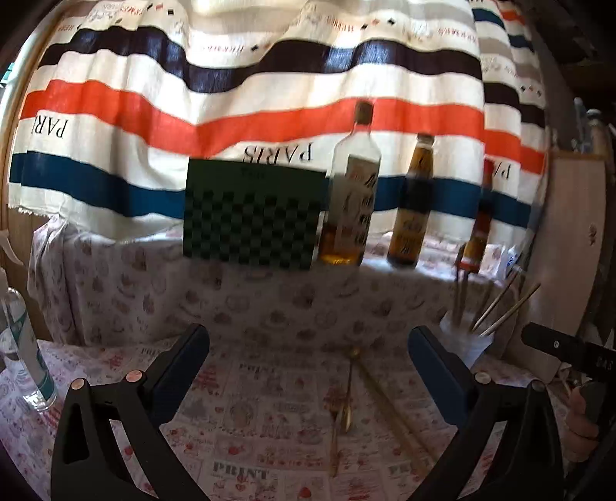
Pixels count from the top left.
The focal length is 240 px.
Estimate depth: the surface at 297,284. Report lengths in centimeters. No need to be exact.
33 cm or so.
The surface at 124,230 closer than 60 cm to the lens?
yes
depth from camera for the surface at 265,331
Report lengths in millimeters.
Its depth is about 348 mm.
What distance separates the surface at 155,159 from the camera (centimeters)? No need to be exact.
Looks like 29 cm.
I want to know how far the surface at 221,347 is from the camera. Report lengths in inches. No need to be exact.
13 in or so.
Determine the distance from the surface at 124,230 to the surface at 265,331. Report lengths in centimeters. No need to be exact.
About 28 cm, straight-line.
